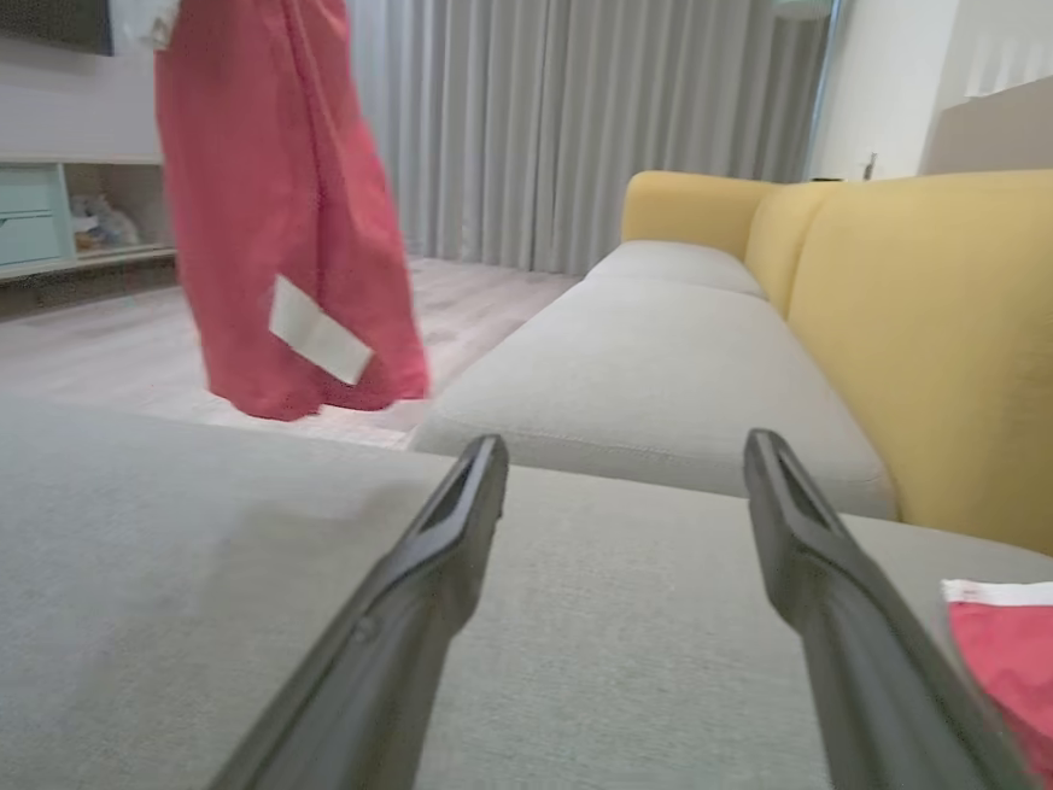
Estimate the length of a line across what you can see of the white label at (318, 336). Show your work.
Actual size ≈ 6.3 cm
Endpoints: (273, 301), (362, 371)
Apparent size = √((362 − 273)² + (371 − 301)²) = 113 px
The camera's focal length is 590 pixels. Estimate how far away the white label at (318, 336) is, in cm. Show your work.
Depth = focal length × actual size ÷ apparent size = 590 × 6.3 ÷ 113 = 32.9 cm
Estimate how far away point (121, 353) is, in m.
1.69
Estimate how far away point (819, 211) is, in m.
1.50
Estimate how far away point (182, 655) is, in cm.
26.1
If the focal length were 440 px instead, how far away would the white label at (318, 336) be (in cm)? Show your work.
Depth = focal length × actual size ÷ apparent size = 440 × 6.3 ÷ 113 = 24.5 cm
